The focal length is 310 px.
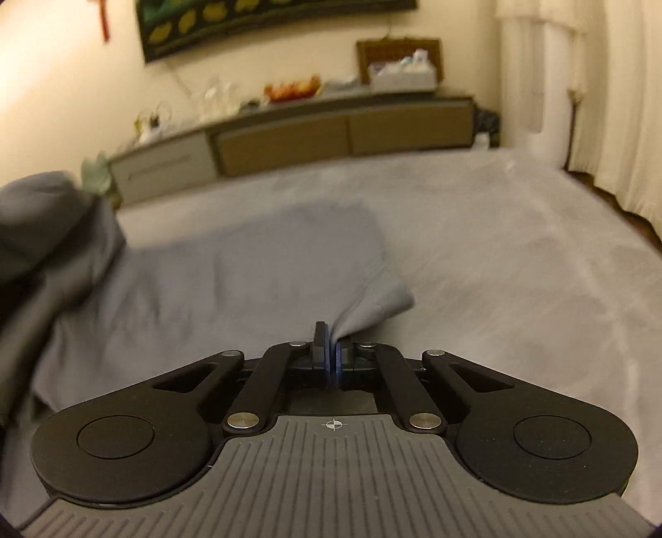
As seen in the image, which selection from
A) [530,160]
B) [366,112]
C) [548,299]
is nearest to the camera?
[548,299]

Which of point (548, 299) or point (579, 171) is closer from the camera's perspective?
point (548, 299)

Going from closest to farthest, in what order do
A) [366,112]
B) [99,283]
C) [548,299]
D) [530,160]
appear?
1. [548,299]
2. [99,283]
3. [530,160]
4. [366,112]

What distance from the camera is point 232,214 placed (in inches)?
15.20

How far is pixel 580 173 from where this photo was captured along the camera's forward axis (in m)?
1.366

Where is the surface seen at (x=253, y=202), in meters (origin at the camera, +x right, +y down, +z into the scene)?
(-0.114, -0.086, 0.402)

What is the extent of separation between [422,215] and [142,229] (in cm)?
40.0

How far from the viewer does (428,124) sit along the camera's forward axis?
1.224 m

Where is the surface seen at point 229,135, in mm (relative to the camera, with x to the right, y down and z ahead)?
(-471, -567, 1191)

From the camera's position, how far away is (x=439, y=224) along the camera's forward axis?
30.9 centimetres

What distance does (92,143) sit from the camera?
1381mm

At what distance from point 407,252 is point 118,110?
1.941m

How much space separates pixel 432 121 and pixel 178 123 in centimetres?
130.5

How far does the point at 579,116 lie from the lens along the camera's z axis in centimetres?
114.7

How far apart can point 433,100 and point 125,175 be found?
5.024 feet

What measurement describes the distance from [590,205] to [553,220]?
9.0 cm

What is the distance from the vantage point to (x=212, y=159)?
49.36 inches

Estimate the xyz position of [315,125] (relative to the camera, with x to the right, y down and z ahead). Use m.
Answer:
(-0.096, -0.590, 1.199)

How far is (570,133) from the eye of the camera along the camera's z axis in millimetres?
1251

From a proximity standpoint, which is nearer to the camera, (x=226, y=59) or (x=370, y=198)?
(x=370, y=198)

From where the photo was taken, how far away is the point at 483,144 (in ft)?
4.727

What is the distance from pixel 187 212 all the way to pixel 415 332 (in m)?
0.367

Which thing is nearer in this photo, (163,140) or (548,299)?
(548,299)
